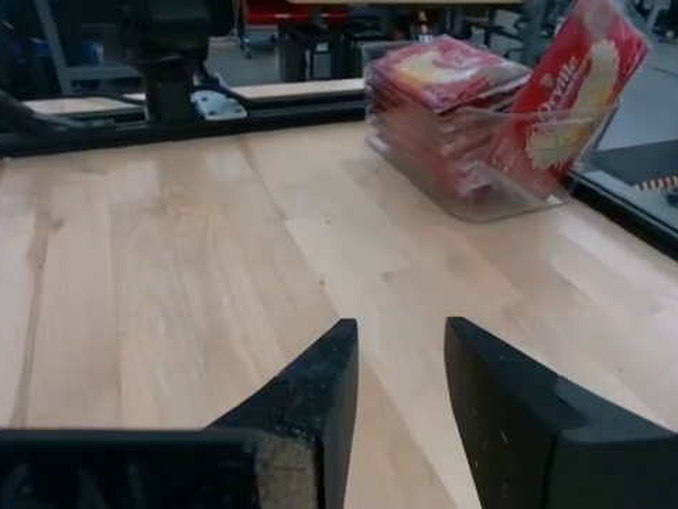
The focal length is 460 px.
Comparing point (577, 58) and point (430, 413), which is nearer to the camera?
point (430, 413)

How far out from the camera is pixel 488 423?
0.258 feet

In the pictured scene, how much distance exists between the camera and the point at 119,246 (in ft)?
1.21

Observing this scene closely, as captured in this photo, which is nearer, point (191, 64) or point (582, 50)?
point (582, 50)

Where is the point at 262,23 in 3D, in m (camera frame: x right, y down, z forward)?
(-0.549, -1.656, 3.311)

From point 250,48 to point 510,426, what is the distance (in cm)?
407.9

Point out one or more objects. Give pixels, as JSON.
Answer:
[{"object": "clear bin", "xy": [502, 191]}]

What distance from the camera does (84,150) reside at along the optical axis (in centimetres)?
50.8

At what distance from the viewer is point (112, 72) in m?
2.51

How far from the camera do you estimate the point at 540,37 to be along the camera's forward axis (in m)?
3.45

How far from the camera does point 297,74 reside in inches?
112.48

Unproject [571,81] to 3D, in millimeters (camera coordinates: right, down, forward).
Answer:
(182, -135, 351)

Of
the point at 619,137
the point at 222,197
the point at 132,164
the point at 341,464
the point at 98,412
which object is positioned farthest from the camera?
the point at 619,137

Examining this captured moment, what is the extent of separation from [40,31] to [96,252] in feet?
8.23

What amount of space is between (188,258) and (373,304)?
14.9cm

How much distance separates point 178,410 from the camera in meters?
0.25

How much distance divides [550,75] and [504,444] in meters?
0.36

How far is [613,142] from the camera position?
115.96 inches
